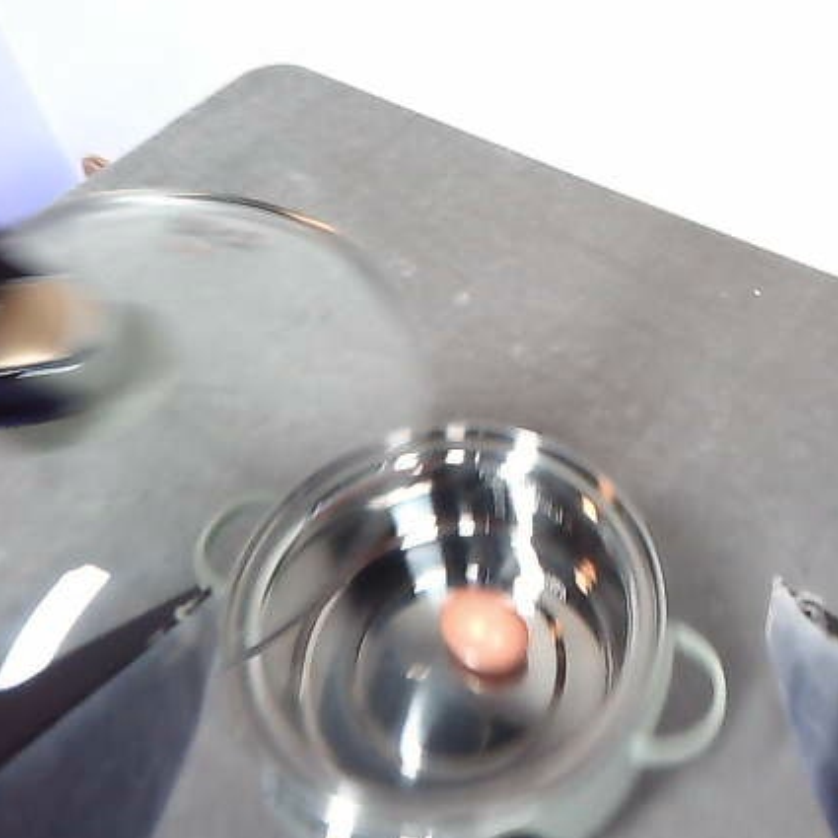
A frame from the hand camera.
1. How far ahead of the fingertips is the egg, measured along the gripper's pointing direction?
Roughly 33.4 centimetres ahead of the tips.
2. lateral delta fingertips to the egg
Roughly 1.5 centimetres left.
3. I'm the arm. In my wrist camera, how far is the egg above or below where I'm pointing?
A correction of 22.3 centimetres down.
